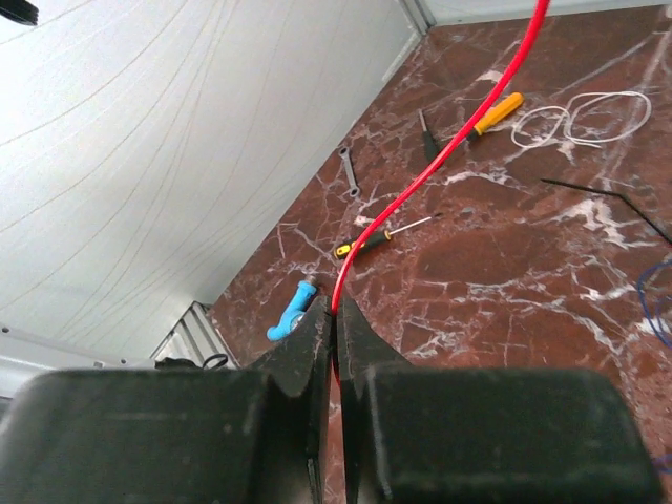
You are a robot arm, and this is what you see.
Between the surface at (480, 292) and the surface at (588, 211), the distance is 14 cm.
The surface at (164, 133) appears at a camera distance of 67 cm.
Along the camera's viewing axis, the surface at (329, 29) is 75 cm out.
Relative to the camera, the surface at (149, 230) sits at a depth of 71 cm.
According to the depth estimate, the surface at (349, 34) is 77 cm from the camera.
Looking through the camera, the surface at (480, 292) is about 45 cm away.
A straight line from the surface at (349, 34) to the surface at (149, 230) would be 51 cm long.
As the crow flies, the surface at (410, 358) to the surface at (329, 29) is 61 cm.
